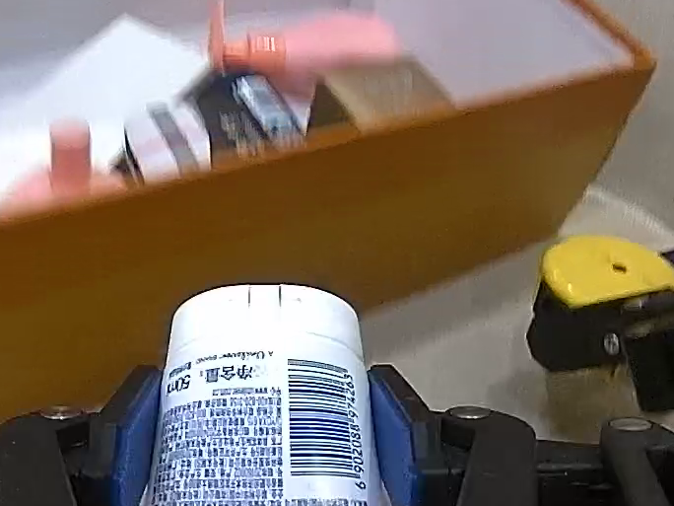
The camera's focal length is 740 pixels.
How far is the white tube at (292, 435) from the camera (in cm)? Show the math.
Physical size ≈ 3.5 cm
Edges: (157, 435), (373, 435)
Size in pixels = 373 - 157 = 216 px
Depth = focal length × physical size / size in pixels = 740 × 3.5 / 216 = 12.0 cm
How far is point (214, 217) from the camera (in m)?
0.211
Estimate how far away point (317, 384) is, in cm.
12.0
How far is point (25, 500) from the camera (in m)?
0.079
